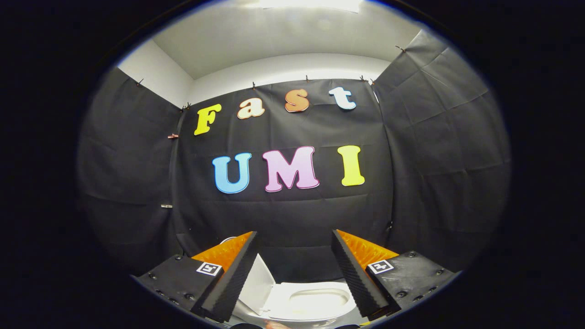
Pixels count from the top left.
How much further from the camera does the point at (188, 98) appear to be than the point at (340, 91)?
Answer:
355 millimeters
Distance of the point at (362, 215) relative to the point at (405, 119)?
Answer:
811 millimeters
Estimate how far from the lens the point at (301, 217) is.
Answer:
867 millimeters
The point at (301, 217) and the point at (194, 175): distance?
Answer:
894 millimeters
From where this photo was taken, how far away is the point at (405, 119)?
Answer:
780 millimeters
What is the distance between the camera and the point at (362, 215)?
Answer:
851 millimeters
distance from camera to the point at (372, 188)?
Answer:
884 millimeters
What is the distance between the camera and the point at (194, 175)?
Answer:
992 millimeters
